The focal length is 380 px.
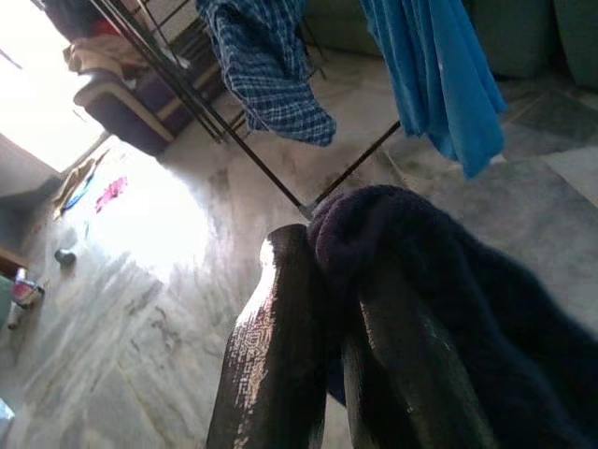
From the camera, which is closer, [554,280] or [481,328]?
[481,328]

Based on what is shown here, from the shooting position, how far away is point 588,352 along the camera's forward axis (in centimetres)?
9.1

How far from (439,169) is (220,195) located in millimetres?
796

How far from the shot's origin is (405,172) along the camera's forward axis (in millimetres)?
1029

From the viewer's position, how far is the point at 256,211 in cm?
125.2

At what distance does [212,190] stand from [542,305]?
1.44 m

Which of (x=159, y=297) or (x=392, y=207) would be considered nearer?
(x=392, y=207)

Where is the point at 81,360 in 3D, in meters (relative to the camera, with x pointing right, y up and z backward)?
(-0.751, -0.469, -1.285)

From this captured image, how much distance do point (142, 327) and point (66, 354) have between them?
382 mm

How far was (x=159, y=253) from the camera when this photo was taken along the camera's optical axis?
140.5cm

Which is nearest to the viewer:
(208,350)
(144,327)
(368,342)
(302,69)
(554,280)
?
(368,342)

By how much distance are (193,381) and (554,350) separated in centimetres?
103.1

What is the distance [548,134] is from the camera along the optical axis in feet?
2.89

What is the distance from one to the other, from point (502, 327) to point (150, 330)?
125.4 centimetres

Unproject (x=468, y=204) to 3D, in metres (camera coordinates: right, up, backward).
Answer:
(0.399, 0.047, -0.887)

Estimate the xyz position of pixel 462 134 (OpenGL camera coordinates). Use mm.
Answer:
(257, 142, -590)

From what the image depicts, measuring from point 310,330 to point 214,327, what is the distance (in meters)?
1.06

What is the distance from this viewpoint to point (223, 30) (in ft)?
1.38

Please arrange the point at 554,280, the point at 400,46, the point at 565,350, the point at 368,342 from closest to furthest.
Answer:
the point at 368,342, the point at 565,350, the point at 400,46, the point at 554,280

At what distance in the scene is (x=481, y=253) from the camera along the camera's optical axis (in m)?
0.09

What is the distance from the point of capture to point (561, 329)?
93 mm

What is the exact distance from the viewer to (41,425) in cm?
120.1

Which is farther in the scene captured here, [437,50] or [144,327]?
[144,327]
